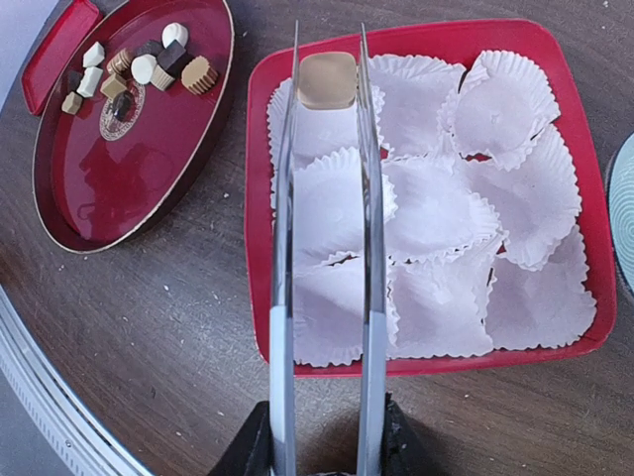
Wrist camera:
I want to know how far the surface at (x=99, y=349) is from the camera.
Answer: About 0.268 metres.
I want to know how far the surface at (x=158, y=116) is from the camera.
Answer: About 0.271 metres.
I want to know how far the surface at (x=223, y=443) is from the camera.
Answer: About 0.224 metres.
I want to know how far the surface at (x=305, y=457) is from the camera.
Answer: About 0.206 metres.
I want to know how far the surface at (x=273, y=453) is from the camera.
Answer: About 0.070 metres.
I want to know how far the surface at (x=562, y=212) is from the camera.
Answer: About 0.153 metres.
